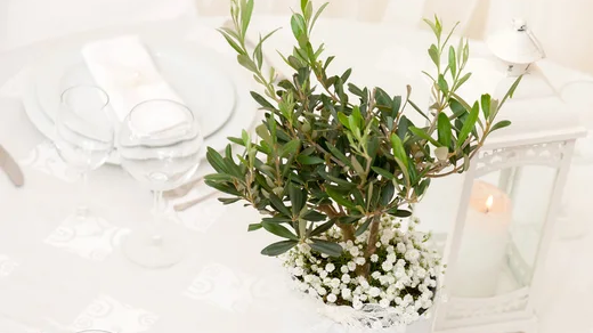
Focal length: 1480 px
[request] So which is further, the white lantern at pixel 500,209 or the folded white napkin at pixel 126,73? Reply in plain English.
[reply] It would be the folded white napkin.
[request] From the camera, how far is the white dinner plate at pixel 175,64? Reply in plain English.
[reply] The camera is 6.4 feet from the white dinner plate at pixel 175,64.
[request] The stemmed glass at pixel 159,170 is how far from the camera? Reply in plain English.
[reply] The depth is 5.5 feet.
